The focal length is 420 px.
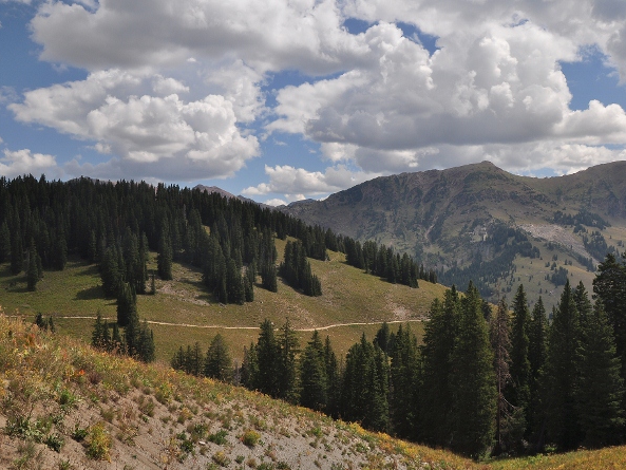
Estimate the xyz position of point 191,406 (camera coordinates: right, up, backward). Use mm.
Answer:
(-4375, -6176, -15261)

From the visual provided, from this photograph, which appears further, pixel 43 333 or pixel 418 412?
pixel 418 412

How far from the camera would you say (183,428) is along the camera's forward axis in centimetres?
1371

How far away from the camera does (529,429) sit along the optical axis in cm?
4084

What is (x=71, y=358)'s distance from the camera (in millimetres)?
13078

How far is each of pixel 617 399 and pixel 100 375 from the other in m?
35.4

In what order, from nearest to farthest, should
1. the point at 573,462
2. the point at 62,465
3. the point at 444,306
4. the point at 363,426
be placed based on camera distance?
the point at 62,465 < the point at 573,462 < the point at 444,306 < the point at 363,426

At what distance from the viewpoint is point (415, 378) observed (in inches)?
1903

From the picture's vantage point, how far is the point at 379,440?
21.6m

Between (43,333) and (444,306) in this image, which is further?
(444,306)

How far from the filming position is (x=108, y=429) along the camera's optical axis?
11.3 m

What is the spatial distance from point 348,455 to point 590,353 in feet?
81.9

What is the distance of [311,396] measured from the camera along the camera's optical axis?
2370 inches

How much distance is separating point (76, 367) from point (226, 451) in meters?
5.37

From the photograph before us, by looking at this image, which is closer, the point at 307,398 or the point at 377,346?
the point at 307,398

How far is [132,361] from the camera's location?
16666mm

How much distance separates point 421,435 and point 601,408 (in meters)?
18.1

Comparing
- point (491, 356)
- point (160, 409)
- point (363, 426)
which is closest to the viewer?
point (160, 409)

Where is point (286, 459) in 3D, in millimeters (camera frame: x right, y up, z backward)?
(-940, -8061, -15094)

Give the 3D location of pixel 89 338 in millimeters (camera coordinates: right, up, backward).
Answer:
(-42477, -19673, -80651)

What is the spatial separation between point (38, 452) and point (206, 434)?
5.88 m

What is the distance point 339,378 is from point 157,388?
59448 millimetres

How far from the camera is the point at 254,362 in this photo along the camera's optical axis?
63555 mm
